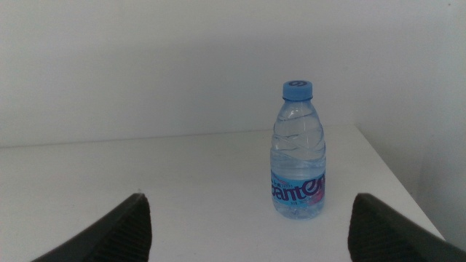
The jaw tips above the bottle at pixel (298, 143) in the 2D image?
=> No.
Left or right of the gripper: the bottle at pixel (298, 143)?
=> right
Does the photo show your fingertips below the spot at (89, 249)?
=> No.
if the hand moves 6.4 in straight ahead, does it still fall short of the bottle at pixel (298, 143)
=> Yes.
